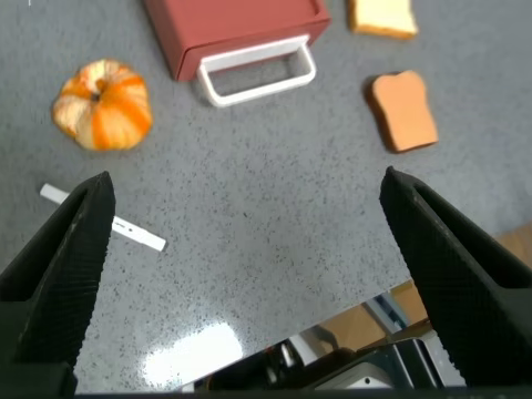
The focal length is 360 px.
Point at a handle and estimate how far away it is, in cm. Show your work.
Pixel: (227, 60)
Opposite edges: (251, 46), (262, 96)
Size in pixels = sqrt((262 - 251)^2 + (96 - 46)^2) = 51 px
Physical size: about 6.1 cm
Distance = focal length * physical size / size in pixels = 360 * 6.1 / 51 = 43.1 cm
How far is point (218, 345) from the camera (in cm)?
40.6
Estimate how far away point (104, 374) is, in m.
0.369
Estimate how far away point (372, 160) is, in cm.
51.0
